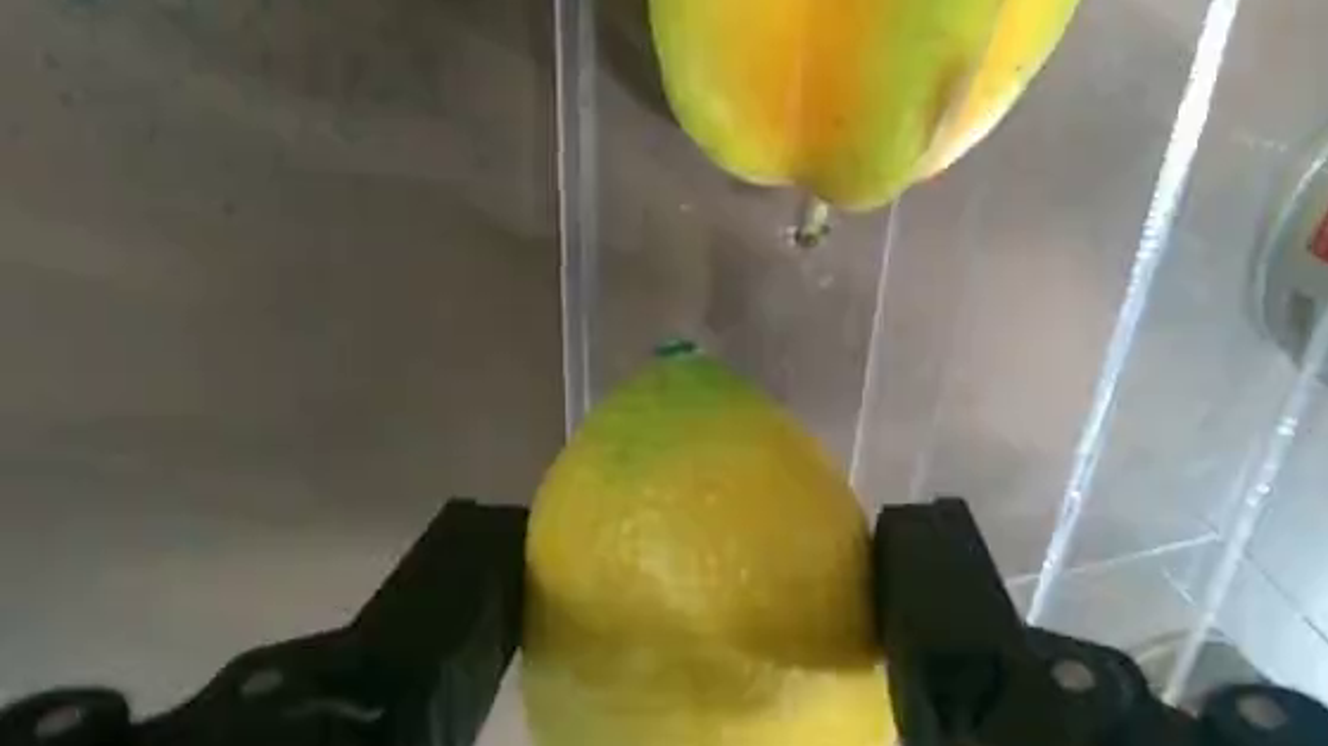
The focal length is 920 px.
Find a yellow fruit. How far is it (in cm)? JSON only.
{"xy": [699, 637], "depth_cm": 11.6}
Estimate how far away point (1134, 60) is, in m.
0.210
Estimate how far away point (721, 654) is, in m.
0.116
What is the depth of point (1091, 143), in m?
0.217
